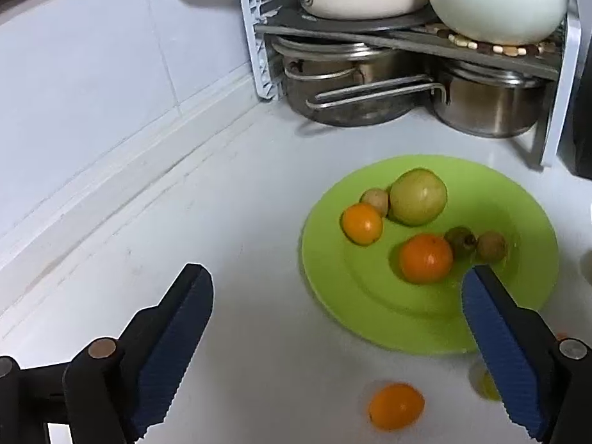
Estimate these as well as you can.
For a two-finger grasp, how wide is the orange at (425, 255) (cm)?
It measures about 4.2 centimeters.
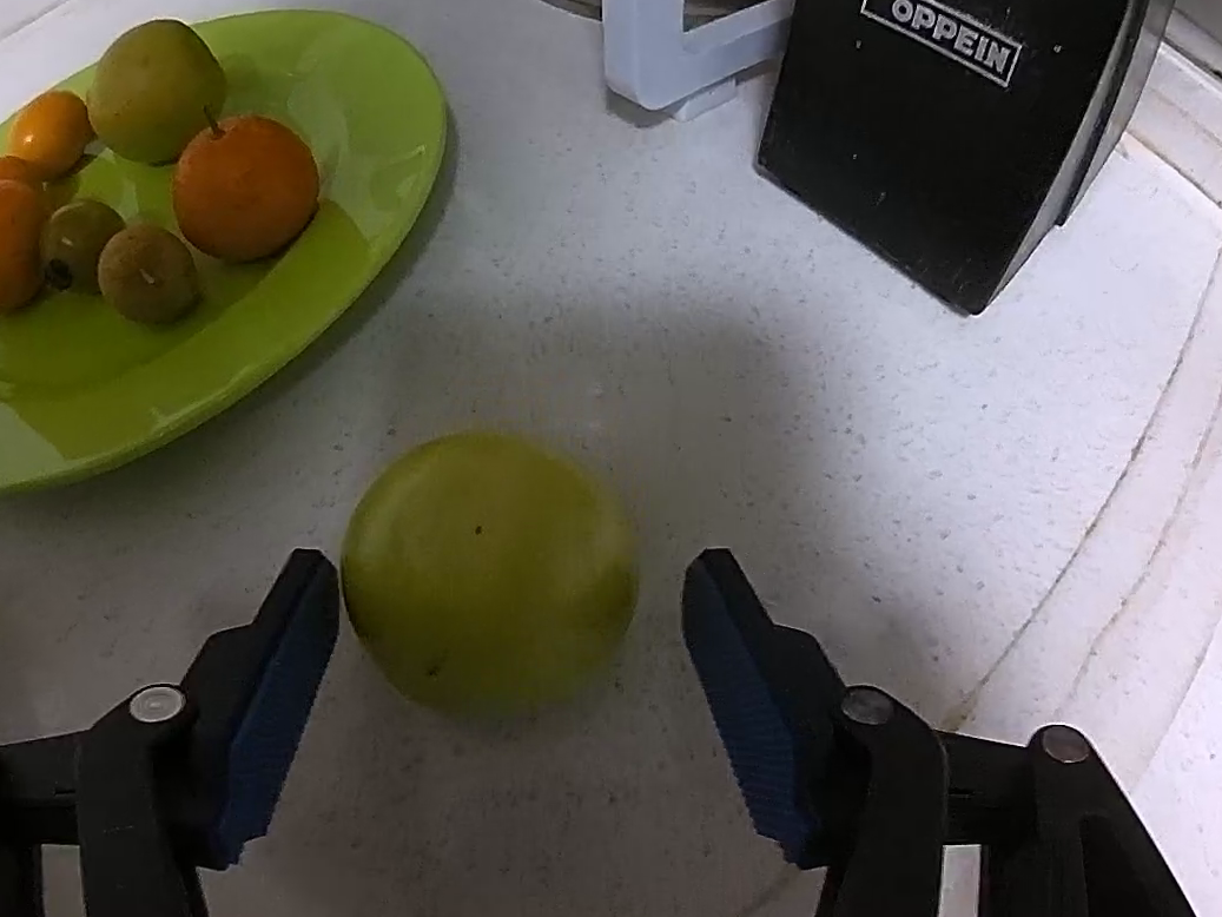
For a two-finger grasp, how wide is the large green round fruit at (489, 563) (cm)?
It measures about 4.5 centimeters.
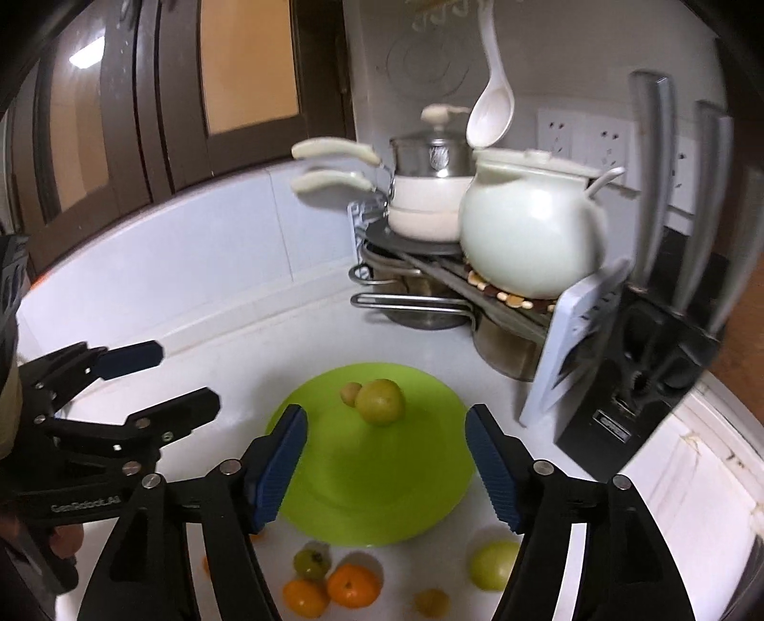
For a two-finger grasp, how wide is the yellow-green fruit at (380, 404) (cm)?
It measures about 4.7 centimeters.
